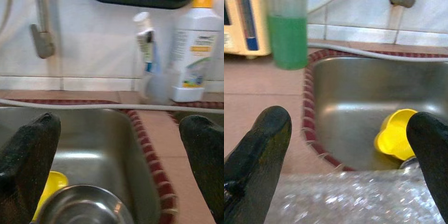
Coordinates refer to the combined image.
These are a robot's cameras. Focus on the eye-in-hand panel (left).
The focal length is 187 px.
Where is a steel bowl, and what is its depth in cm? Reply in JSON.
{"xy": [82, 207], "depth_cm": 34.8}
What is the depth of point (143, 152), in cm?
28.8
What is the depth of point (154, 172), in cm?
24.9
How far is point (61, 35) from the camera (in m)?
0.44
